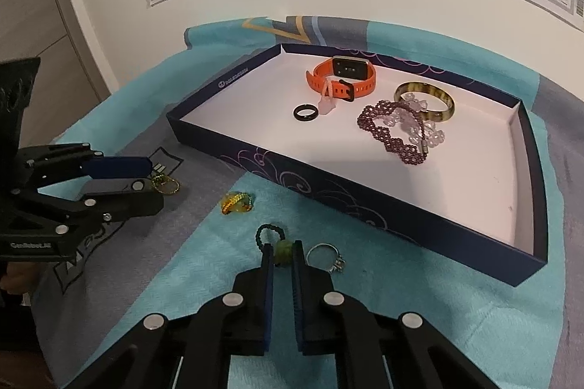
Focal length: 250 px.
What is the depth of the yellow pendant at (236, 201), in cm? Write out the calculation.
Actual size ≈ 2.2 cm
Edges: (220, 204), (253, 200)
Size in the image = √((253 − 220)² + (204 − 200)²) = 33 px
Depth = focal length × actual size / size in the image = 250 × 2.2 / 33 = 16.7 cm
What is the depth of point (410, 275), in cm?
11.4
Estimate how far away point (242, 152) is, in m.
0.168
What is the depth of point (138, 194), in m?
0.139
